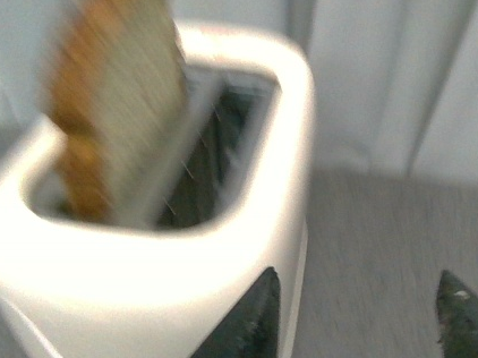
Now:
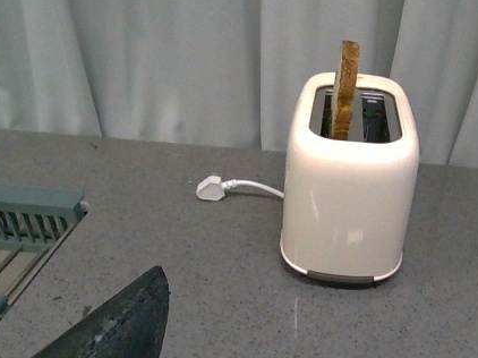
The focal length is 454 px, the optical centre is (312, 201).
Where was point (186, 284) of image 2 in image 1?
out of view
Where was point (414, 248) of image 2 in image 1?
[318, 352]
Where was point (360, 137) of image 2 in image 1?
[145, 204]
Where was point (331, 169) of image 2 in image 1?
[48, 293]
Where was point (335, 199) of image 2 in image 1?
[82, 347]
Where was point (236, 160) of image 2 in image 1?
hidden
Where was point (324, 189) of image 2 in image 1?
[51, 327]
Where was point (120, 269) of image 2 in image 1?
out of view
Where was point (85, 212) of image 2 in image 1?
out of view
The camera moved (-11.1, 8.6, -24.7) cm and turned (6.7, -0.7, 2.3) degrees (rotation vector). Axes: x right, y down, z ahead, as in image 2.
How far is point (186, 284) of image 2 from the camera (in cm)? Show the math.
In image 1: out of view, so can't triangulate
Estimated depth ≈ 48.4 cm
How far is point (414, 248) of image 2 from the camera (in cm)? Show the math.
In image 1: (318, 352)
Lens distortion: small
With the camera's turn undone = (318, 352) rotated by (-6.7, 0.7, -2.3) degrees = (331, 413)
Parallax in y = 413 - 248 = 165 px
Pixels from centre = 413 - 201 = 212 px
Depth = (focal length × move down - pixels from centre × move ahead) / parallax = (454 × 8.6 - 212 × (-24.7)) / 165 = (3904.4 - (-5236.4)) / 165 = 9140.8 / 165 = 55.4 cm
